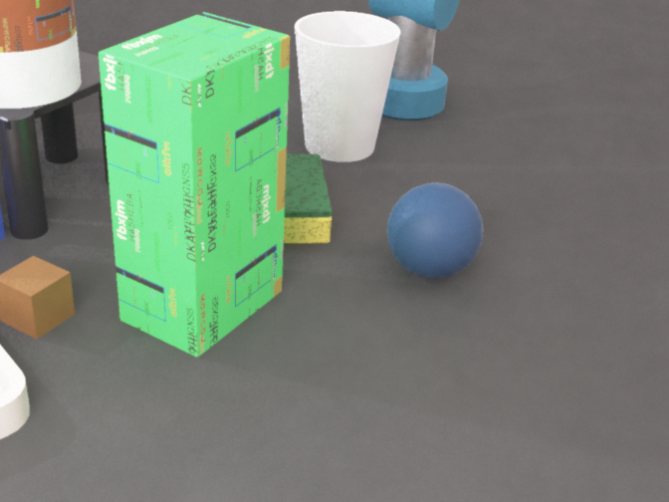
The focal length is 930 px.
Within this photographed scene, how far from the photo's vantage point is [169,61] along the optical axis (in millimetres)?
496

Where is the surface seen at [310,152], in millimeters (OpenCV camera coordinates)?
(-22, -86, 820)

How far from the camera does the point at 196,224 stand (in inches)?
20.58

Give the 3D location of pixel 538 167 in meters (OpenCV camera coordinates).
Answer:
(0.179, -0.073, 0.821)

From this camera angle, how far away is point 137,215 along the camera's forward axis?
54.4 cm

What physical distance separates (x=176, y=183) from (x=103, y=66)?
75 millimetres

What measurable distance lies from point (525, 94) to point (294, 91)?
23.9 centimetres

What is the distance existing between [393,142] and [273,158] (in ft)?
0.97

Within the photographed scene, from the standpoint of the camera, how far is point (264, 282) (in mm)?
612

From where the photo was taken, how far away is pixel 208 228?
0.53 m

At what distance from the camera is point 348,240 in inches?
27.53

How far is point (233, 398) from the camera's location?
1.779 ft

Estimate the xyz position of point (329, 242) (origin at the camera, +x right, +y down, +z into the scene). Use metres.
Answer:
(-0.004, -0.006, 0.695)

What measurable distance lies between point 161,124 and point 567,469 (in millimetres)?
290

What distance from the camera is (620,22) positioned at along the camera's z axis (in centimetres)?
118.4

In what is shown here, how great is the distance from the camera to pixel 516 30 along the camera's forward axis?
1.14 metres

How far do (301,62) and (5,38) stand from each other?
0.25m
